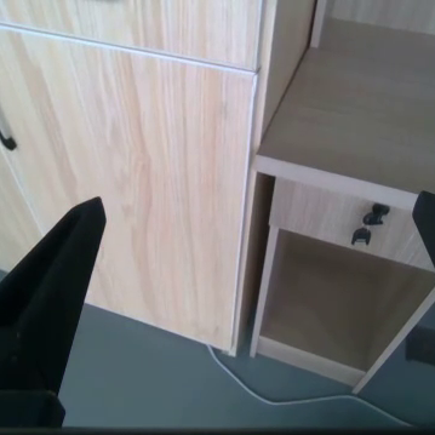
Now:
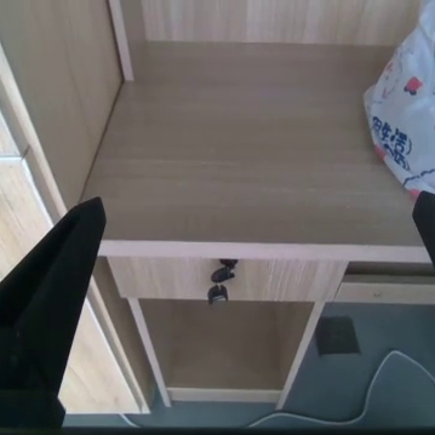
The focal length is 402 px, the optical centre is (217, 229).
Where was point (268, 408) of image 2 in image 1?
[344, 389]
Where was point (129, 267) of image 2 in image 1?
[290, 194]
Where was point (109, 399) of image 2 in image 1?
[212, 327]
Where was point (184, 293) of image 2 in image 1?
[326, 234]
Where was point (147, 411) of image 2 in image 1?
[233, 353]
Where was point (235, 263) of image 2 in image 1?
[387, 212]
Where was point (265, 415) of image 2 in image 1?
[339, 393]
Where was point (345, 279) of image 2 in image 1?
out of view
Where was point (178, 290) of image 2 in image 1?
[322, 229]
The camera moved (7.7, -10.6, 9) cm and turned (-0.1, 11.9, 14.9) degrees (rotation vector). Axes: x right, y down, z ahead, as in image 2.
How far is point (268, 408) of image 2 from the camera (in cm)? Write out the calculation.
In image 1: (344, 389)
Lens distortion: small
Corrected for the turn = (344, 389) rotated by (0.1, -11.9, -14.9) degrees = (292, 354)
Parallax in y = 354 - 408 = -54 px
Pixels from centre = 354 - 229 = 125 px
Depth = (focal length * move down - pixels from centre * move ahead) / parallax = (402 * (-10.6) - 125 * 9) / (-54) = (-4261.2 - 1125) / (-54) = -5386.2 / (-54) = 99.7 cm
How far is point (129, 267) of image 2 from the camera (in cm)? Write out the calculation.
In image 1: (290, 194)
Lens distortion: small
Corrected for the turn = (290, 194) rotated by (0.1, -11.9, -14.9) degrees = (195, 187)
Parallax in y = 187 - 267 = -80 px
Pixels from centre = 187 - 229 = -42 px
Depth = (focal length * move down - pixels from centre * move ahead) / parallax = (402 * (-10.6) - (-42) * 9) / (-80) = (-4261.2 - (-378)) / (-80) = -3883.2 / (-80) = 48.5 cm
